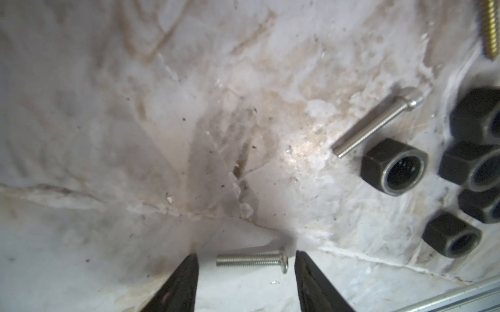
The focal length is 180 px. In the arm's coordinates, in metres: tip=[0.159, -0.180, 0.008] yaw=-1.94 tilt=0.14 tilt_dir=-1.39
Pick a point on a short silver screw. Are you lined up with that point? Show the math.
Short silver screw: pixel (251, 261)
Going straight down, the gripper lands at: (244, 261)
Offset right in the picture: about 0.004 m
Offset up in the picture: about -0.001 m
Picture right, in the arm's axes = (cos(yaw), sin(yaw)) = (cos(-1.94), sin(-1.94)) = (-0.361, -0.933)
Picture up, in the arm's axes = (-sin(yaw), cos(yaw)) = (0.933, -0.361)
Move = offset right * picture right + offset up * picture up = 0.004 * (-0.361, -0.933) + (-0.001) * (0.933, -0.361) = (-0.002, -0.003) m
Goal = tip + move = (0.159, -0.180) + (-0.002, -0.003) = (0.157, -0.183) m
Length of the move = sqrt((-0.002)^2 + (-0.003)^2) = 0.004 m
Lined up (within 0.02 m)? 0.004 < 0.02, so yes
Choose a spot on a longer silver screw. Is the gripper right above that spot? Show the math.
Longer silver screw: pixel (379, 121)
Going straight down, the gripper lands at: (244, 261)
Offset right in the picture: about 0.054 m
Offset up in the picture: about 0.070 m
Picture right, in the arm's axes = (cos(yaw), sin(yaw)) = (cos(-1.94), sin(-1.94)) = (-0.361, -0.933)
Picture up, in the arm's axes = (-sin(yaw), cos(yaw)) = (0.933, -0.361)
Move = offset right * picture right + offset up * picture up = 0.054 * (-0.361, -0.933) + 0.070 * (0.933, -0.361) = (0.046, -0.076) m
Goal = tip + move = (0.159, -0.180) + (0.046, -0.076) = (0.205, -0.256) m
Length of the move = sqrt(0.046^2 + (-0.076)^2) = 0.089 m
Lined up (within 0.02 m)? 0.089 >= 0.02, so no
